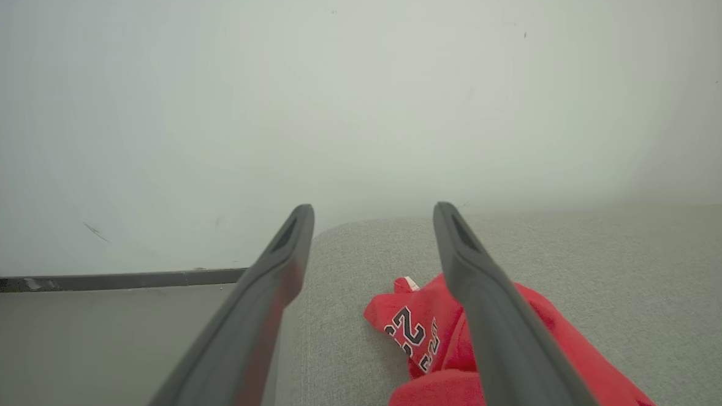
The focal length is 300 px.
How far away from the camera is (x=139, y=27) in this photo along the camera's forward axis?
467 mm

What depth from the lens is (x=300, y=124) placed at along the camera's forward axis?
0.588 metres

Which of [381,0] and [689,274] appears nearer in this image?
[689,274]

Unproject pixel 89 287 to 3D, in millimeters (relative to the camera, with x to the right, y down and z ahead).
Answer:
(-670, 209, 724)

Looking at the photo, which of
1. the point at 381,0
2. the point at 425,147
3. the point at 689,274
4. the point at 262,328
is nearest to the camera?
the point at 262,328

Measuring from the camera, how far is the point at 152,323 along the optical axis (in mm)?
669

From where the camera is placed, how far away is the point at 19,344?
59.6cm

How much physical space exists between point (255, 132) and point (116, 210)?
1.164ft

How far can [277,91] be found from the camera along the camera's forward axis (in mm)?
550

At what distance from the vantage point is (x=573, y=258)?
390 mm

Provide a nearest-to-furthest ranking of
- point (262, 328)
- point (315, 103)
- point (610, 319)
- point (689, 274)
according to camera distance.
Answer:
1. point (262, 328)
2. point (610, 319)
3. point (689, 274)
4. point (315, 103)

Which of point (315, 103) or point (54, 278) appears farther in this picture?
point (54, 278)

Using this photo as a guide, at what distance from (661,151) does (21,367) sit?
150.9 cm

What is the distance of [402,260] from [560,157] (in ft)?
1.854

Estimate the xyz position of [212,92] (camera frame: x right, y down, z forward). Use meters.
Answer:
(-0.263, -0.197, 0.536)

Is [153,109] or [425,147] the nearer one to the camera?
[153,109]

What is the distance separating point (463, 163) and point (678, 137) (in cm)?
55.3

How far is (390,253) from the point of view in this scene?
0.382 m

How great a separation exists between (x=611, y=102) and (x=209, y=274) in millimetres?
1003

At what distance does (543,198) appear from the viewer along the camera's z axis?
0.774 m

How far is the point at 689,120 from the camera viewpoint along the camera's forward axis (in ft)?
2.303

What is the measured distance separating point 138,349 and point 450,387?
2.378 ft

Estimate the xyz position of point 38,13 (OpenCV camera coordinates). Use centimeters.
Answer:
(-50.1, -29.5, 43.5)
